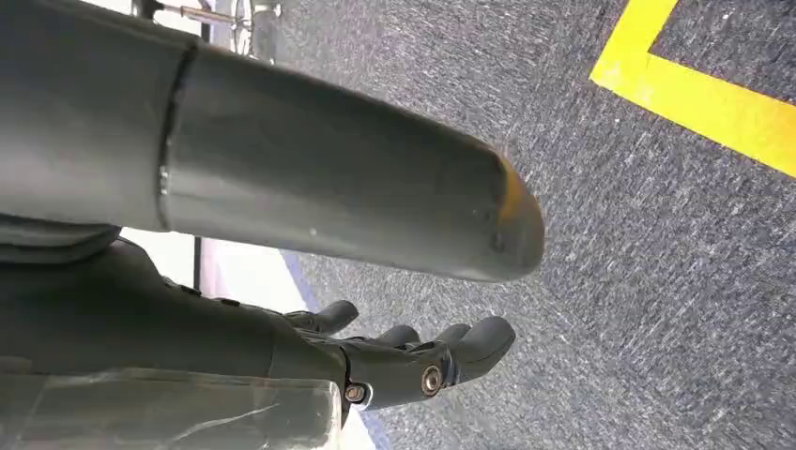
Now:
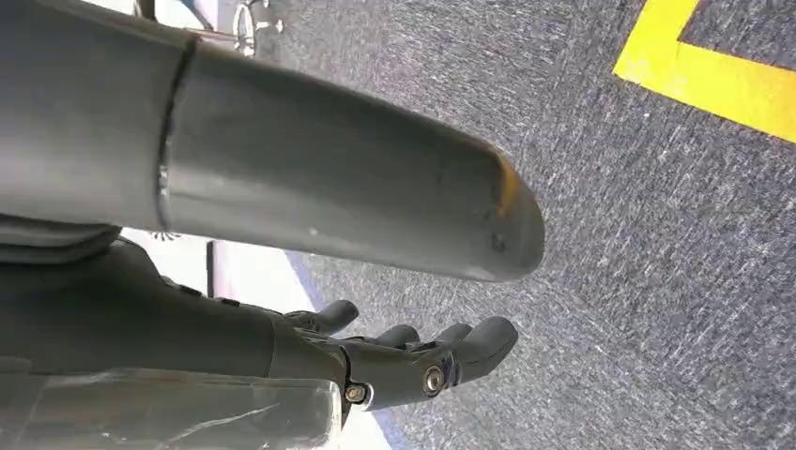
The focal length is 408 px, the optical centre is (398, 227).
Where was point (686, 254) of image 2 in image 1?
[645, 252]
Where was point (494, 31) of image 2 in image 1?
[483, 31]
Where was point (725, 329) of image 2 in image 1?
[673, 322]
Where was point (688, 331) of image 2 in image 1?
[642, 323]
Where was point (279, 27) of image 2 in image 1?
[277, 12]
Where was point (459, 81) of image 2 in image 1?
[449, 77]
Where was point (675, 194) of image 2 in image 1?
[638, 196]
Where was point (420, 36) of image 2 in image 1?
[414, 30]
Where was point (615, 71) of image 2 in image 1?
[591, 77]
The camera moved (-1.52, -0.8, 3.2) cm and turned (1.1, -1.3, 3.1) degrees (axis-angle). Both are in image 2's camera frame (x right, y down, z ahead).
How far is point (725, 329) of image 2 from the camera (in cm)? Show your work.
Same point in image 1: (673, 322)
Lens distortion: small
Corrected for the turn = (673, 322) rotated by (-1.1, 1.3, -3.1) degrees = (693, 316)
Parallax in x = 693 - 725 = -32 px
Pixels from centre = 693 - 398 = 295 px
Depth = (focal length × move right - pixels from centre × move ahead) / parallax = (408 × (-1.52) - 295 × 3.2) / (-32) = (-620.16 - 944) / (-32) = -1564.16 / (-32) = 48.9 cm
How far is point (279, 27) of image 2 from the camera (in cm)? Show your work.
Same point in image 1: (277, 12)
Lens distortion: small
Corrected for the turn = (277, 12) rotated by (-1.1, 1.3, -3.1) degrees = (277, 30)
Parallax in y = 30 - 27 = 3 px, too small to triangulate
Estimated depth ≈ 139.8 cm
